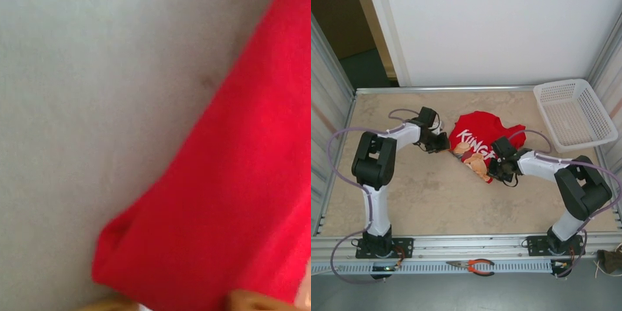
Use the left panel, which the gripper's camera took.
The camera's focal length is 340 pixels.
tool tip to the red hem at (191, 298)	1.1 centimetres.
